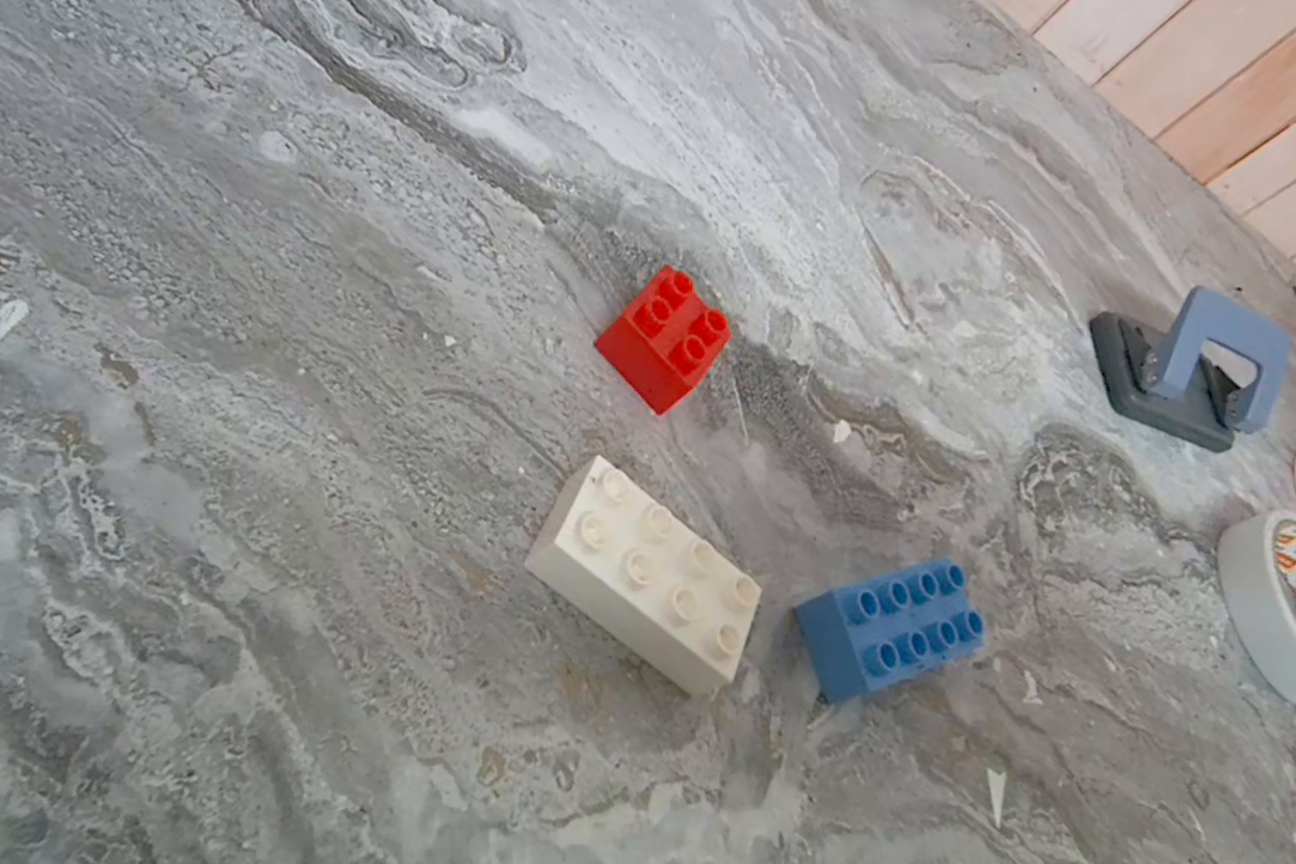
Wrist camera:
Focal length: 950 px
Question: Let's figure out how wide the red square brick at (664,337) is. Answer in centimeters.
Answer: Just about 3.7 cm.

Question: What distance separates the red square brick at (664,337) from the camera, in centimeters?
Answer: That's 30.1 cm.

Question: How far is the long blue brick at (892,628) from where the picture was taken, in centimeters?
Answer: It's roughly 30.6 cm from the lens.

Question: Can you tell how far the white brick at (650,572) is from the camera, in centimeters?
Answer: 26.0 cm, roughly.

